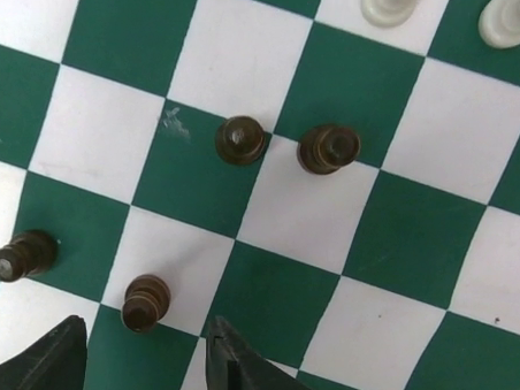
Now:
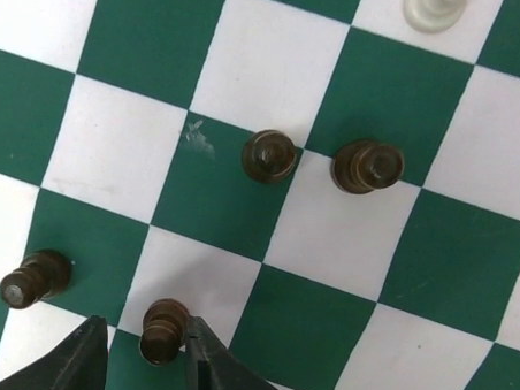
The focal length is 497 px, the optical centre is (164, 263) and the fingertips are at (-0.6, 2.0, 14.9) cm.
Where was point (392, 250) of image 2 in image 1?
[354, 226]
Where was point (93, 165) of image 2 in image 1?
[77, 149]
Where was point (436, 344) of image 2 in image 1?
[395, 313]
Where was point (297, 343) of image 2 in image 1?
[268, 314]
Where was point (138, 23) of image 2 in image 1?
[119, 17]
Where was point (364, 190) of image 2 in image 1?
[326, 170]
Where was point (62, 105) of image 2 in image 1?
[48, 93]
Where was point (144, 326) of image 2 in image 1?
[125, 297]
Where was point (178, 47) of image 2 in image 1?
[156, 39]
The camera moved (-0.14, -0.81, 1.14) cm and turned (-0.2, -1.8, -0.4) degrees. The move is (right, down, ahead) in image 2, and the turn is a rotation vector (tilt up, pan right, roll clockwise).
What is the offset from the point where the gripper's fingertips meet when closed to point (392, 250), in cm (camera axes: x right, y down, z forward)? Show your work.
In image 1: (354, 226)
Lens distortion: small
Without the rotation = (354, 226) rotated by (0.2, 1.8, 0.4) degrees = (372, 225)
Shift in y = 225 − 250 = -25 px
Pixels from centre = 225 − 263 = -38 px
Depth = (focal length × move down − pixels from centre × move ahead) / shift = (497 × (-0.81) − (-38) × 1.14) / (-25) = (-402.57 − (-43.32)) / (-25) = -359.25 / (-25) = 14.4 cm
Right of the camera = (x − centre x) × depth / focal length = (392 − 164) × 14.4 / 497 = 6.6 cm
Down from the camera = (y − centre y) × depth / focal length = (250 − 263) × 14.4 / 497 = -0.4 cm
From the fingertips = (right, down, depth) − fingertips = (6.6, -0.4, 14.4) − (-0.6, 2.0, 14.9) = (7.2, -2.4, -0.5) cm
Between the fingers? no
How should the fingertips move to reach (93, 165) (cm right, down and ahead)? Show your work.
In image 1: (77, 149)
Lens distortion: small
Without the rotation = (77, 149) rotated by (0.2, 1.8, 0.4) degrees = (94, 147)
Shift in y = 147 − 165 = -18 px
Pixels from centre = 147 − 263 = -116 px
Depth = (focal length × move down − pixels from centre × move ahead) / shift = (497 × (-0.81) − (-116) × 1.14) / (-18) = (-402.57 − (-132.24)) / (-18) = -270.33 / (-18) = 15.0 cm
Right of the camera = (x − centre x) × depth / focal length = (93 − 164) × 15.0 / 497 = -2.1 cm
Down from the camera = (y − centre y) × depth / focal length = (165 − 263) × 15.0 / 497 = -3.0 cm
From the fingertips = (right, down, depth) − fingertips = (-2.1, -3.0, 15.0) − (-0.6, 2.0, 14.9) = (-1.5, -5.0, 0.1) cm
Between the fingers? no
